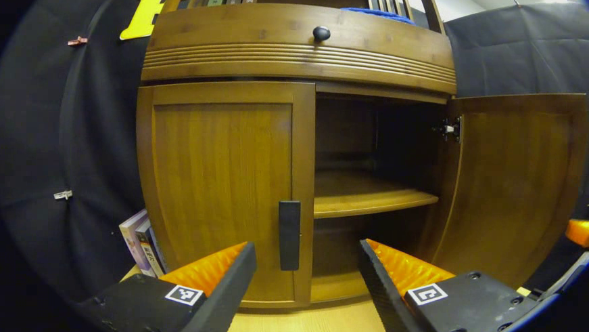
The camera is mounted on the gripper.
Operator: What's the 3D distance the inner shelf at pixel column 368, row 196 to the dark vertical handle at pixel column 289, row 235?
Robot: roughly 0.178 metres
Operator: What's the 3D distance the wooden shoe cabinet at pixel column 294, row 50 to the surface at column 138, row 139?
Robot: roughly 0.281 metres
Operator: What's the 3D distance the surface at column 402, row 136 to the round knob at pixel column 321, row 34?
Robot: roughly 0.353 metres
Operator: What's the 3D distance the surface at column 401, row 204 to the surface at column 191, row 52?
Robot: roughly 0.443 metres
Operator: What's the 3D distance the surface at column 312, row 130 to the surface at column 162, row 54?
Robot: roughly 0.274 metres
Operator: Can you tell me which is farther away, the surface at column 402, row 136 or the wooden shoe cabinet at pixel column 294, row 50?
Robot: Looks like the surface at column 402, row 136.
